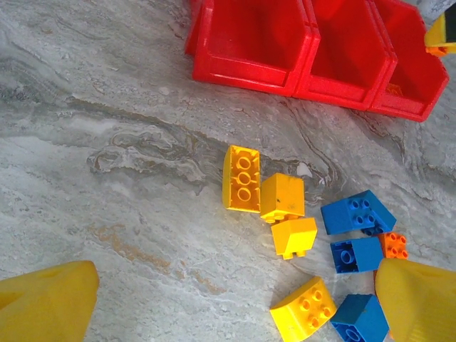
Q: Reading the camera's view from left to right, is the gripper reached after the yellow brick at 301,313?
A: no
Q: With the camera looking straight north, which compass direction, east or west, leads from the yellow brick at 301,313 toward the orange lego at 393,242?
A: east
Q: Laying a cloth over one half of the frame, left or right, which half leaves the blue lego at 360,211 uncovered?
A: left
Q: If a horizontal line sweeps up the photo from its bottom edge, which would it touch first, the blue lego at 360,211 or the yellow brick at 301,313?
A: the yellow brick
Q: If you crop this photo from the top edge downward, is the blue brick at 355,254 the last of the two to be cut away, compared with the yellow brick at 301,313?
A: no
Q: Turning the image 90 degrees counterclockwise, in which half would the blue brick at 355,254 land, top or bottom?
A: top
